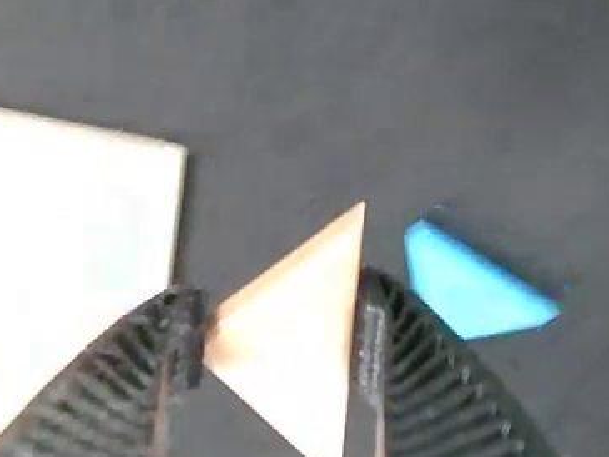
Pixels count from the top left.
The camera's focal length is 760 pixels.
### closer one? the surface at (27,452) / the blue triangle seen at (476,286)
Answer in JSON.
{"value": "surface at (27,452)"}

### Calculate the distance from the surface at (329,15) to the surface at (27,452). Report lengths in millimeters. A rough figure will do. Answer in JSON.
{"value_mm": 127}

### Give me the range from the camera to the surface at (239,132). Report lengths in millimeters. A rough figure will do. Answer in JSON.
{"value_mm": 198}

### Find the distance between the surface at (551,417) and the camera. Report lengths in millimeters. A rough figure will do. Answer in JSON.
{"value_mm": 235}

### Find the depth of the surface at (79,79). Report lengths in millimeters. A rough figure will do. Answer in JSON.
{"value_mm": 194}

### In this picture, how far from the camera is the surface at (452,119), in millimeters? A rough figure will do. Answer in JSON.
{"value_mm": 193}

